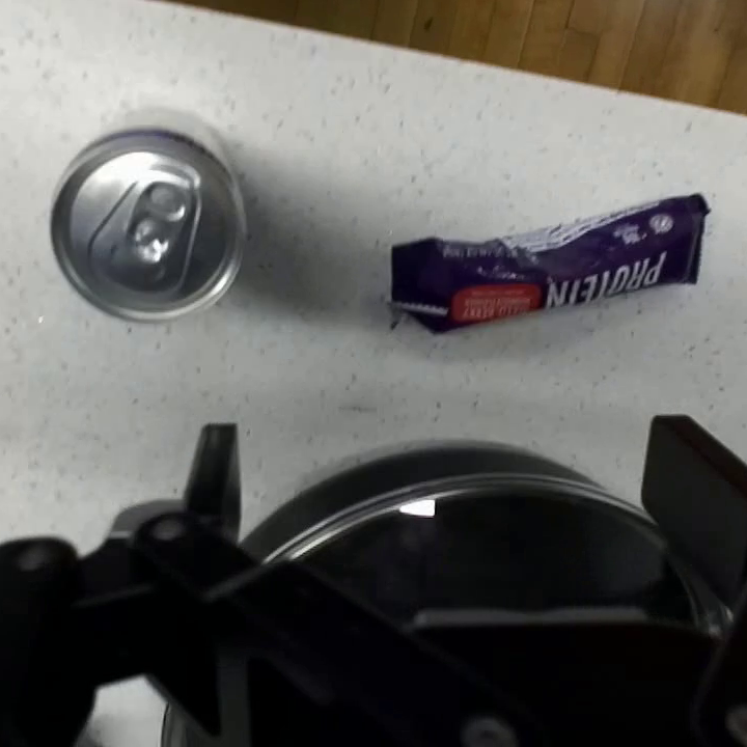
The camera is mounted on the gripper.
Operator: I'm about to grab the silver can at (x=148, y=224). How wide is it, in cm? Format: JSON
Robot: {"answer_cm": 5.5}
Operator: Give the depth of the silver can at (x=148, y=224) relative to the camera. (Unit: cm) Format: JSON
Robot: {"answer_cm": 21.2}
